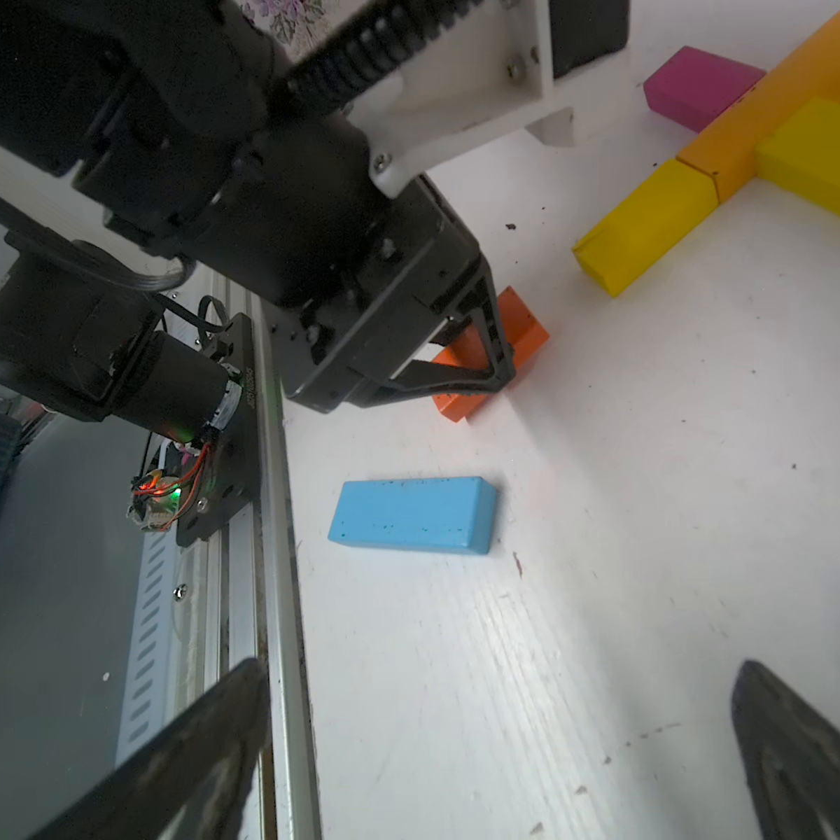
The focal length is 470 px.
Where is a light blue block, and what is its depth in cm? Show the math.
Pixel: (414, 515)
Edges: (411, 550), (416, 479)
Apparent size = sqrt((416 - 411)^2 + (550 - 479)^2) = 71 px
Physical size ≈ 3.0 cm
Depth = focal length * physical size / apparent size = 470 * 3.0 / 71 = 19.9 cm
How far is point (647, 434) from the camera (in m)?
0.18
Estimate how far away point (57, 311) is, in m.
0.26
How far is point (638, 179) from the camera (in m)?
0.25
